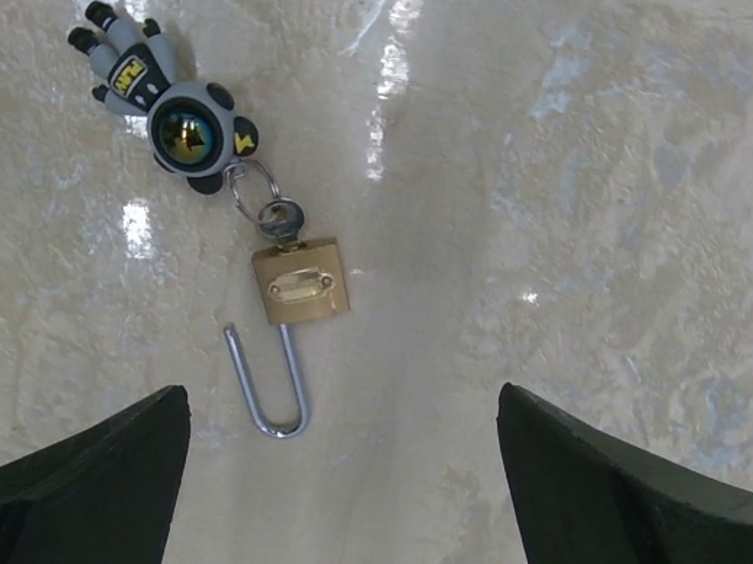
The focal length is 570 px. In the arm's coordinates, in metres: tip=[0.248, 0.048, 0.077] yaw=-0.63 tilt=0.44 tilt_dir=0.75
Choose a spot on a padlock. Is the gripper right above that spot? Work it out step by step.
Padlock: pixel (301, 276)
Going straight down, the gripper lands at: (328, 305)
Offset right in the picture ≈ -0.009 m
Offset up in the picture ≈ 0.011 m
Picture right, in the arm's axes = (cos(yaw), sin(yaw)) = (cos(-0.63), sin(-0.63)) = (0.808, -0.589)
Picture up, in the arm's axes = (-sin(yaw), cos(yaw)) = (0.589, 0.808)
Move = offset right × picture right + offset up × picture up = -0.009 × (0.808, -0.589) + 0.011 × (0.589, 0.808) = (-0.001, 0.014) m
Target = tip + move = (0.248, 0.048) + (-0.001, 0.014) = (0.247, 0.062) m
Length of the move = √((-0.001)² + 0.014²) = 0.014 m
Lined up (within 0.02 m)? 0.014 < 0.02, so yes
